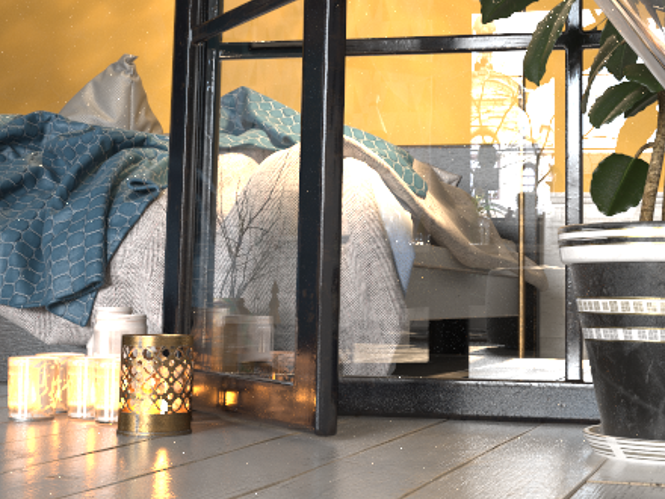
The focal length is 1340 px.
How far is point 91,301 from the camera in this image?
2.85 metres

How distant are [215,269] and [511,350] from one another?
1.67ft

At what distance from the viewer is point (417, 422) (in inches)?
85.9

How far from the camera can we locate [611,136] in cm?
219

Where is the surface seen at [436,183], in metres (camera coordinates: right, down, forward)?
(0.18, -0.11, 2.28)

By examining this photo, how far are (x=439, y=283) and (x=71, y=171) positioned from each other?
109 centimetres

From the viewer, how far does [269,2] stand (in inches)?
81.8

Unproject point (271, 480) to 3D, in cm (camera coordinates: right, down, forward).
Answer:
(-6, 25, 150)

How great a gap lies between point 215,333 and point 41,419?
299 mm

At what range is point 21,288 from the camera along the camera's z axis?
2.91m

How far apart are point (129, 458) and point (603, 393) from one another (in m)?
0.60

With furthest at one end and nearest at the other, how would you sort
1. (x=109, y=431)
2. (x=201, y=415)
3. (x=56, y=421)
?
(x=201, y=415)
(x=56, y=421)
(x=109, y=431)

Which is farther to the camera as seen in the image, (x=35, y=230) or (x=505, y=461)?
(x=35, y=230)

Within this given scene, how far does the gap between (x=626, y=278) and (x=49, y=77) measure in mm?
4237

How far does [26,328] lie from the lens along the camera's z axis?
2.96 metres

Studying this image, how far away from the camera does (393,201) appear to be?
7.56ft

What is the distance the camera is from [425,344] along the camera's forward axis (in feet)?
7.47

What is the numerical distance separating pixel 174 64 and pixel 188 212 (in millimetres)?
281

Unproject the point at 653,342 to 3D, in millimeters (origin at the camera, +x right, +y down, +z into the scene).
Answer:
(396, 115, 1641)

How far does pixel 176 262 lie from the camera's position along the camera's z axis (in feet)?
7.83

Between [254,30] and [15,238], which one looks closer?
[254,30]

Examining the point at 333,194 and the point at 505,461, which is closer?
the point at 505,461

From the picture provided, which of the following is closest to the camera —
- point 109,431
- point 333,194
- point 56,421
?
point 333,194
